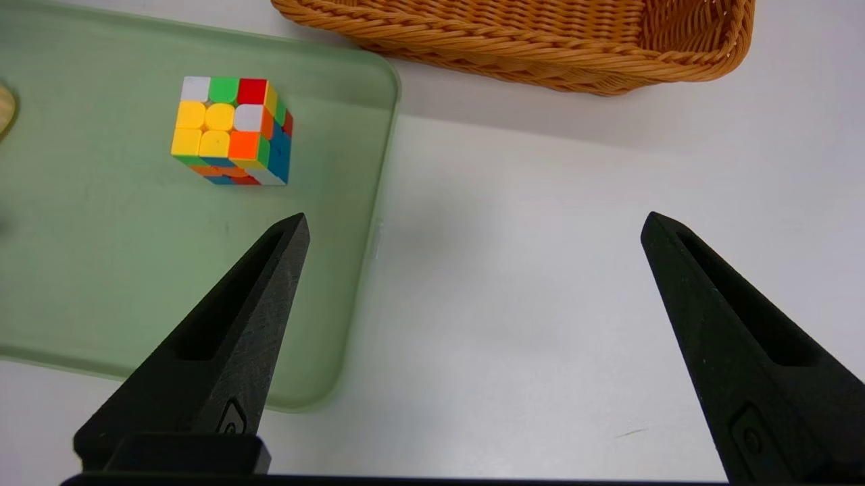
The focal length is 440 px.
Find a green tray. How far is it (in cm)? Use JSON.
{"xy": [124, 233], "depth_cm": 32.0}
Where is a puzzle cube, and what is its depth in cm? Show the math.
Pixel: (235, 122)
Edges: (174, 128), (292, 133)
Span in pixels = √((292 - 174)² + (133 - 128)²) = 118 px
True span ≈ 7.6 cm
Distance = focal length · true span / span in pixels = 440 · 7.6 / 118 = 28.3 cm
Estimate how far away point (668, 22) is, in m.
0.32
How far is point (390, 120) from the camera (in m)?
0.34
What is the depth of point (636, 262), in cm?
31.9
